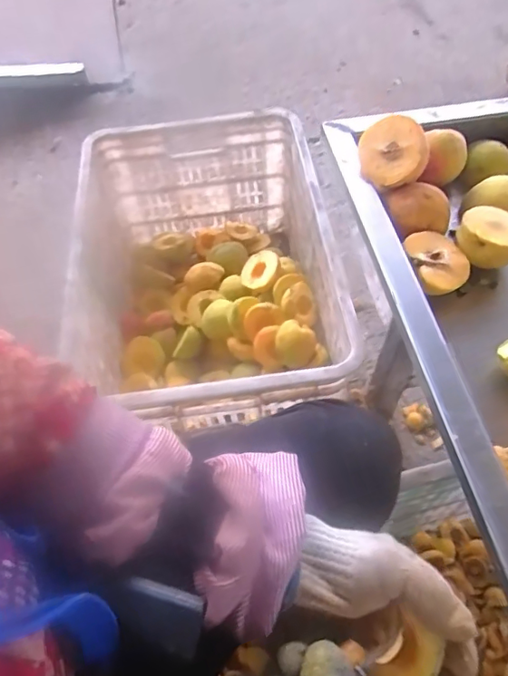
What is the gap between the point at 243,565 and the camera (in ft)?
0.934

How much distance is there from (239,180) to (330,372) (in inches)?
20.24

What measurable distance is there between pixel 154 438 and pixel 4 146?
1.255 m

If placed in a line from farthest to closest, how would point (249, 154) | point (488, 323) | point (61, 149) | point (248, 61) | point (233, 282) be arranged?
point (248, 61)
point (61, 149)
point (249, 154)
point (233, 282)
point (488, 323)

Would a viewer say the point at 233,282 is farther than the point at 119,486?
Yes

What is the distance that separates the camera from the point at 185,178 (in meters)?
0.940

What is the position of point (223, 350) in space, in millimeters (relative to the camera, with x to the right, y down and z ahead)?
(-45, 18, 776)

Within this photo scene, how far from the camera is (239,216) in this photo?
3.361 feet

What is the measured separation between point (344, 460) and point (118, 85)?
138.7cm

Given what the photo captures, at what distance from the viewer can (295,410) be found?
0.400 metres

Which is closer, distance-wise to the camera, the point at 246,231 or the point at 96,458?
the point at 96,458

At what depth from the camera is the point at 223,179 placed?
95.4 centimetres

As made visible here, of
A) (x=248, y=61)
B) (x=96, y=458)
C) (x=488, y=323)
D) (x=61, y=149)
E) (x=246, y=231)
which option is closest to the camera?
(x=96, y=458)

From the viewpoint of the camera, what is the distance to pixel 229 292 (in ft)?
2.702

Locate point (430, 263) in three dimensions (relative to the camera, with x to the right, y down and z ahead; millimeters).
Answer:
(158, -67, 467)

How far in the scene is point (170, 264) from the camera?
979 mm

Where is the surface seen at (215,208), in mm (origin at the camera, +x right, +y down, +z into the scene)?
(-74, -248, 1001)

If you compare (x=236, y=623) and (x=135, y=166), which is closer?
(x=236, y=623)

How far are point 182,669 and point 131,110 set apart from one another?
139.1 cm

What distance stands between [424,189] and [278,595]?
0.377 m

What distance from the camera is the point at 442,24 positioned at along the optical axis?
151.1cm

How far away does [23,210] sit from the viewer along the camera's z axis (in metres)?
1.264

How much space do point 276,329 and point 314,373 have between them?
135mm
